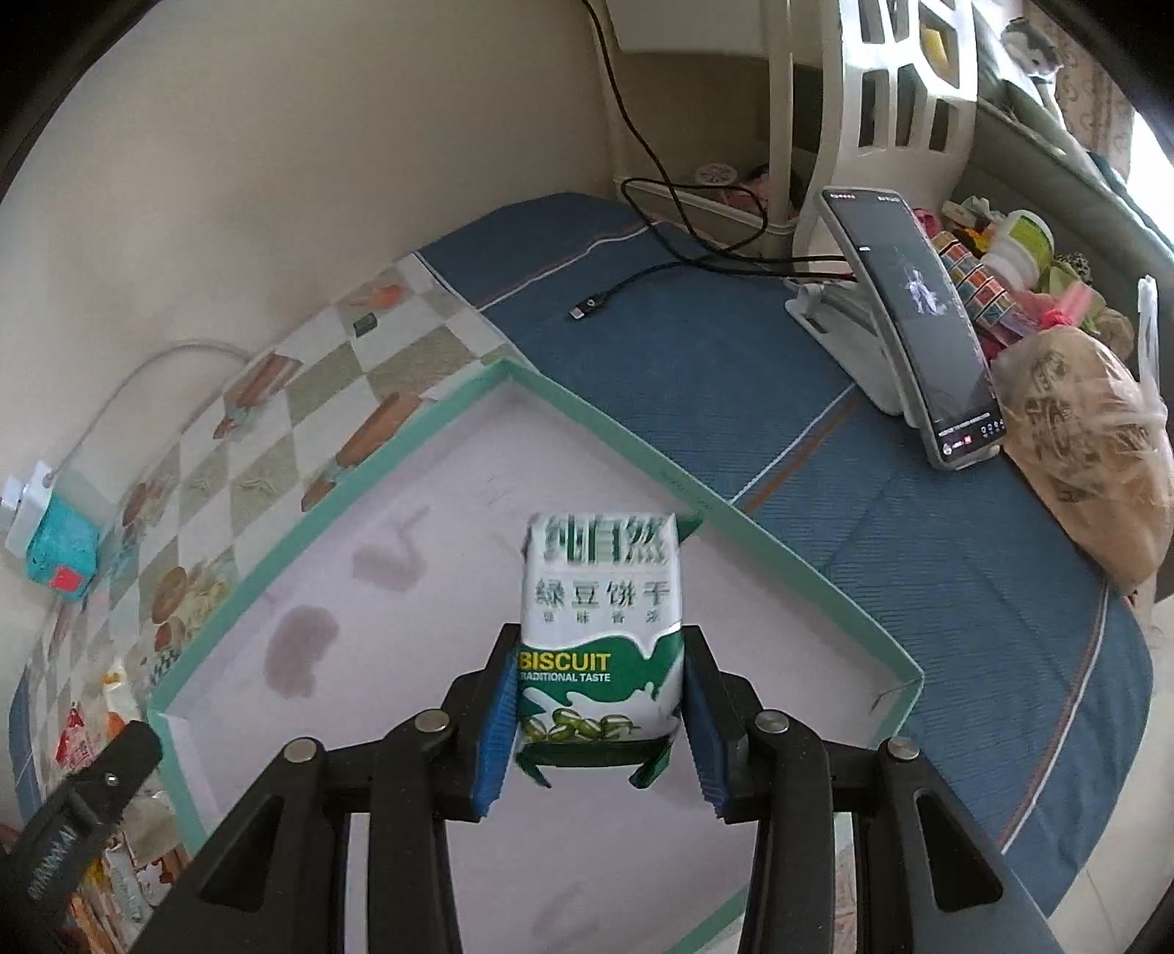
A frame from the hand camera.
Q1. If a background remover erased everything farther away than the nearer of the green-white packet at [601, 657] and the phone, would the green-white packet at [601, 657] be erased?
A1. no

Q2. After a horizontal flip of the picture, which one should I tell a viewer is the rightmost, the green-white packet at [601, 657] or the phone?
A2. the green-white packet

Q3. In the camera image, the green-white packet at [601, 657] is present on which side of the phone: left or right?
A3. left

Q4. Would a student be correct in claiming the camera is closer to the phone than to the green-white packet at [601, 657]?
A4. no

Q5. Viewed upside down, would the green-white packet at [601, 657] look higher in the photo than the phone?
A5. yes

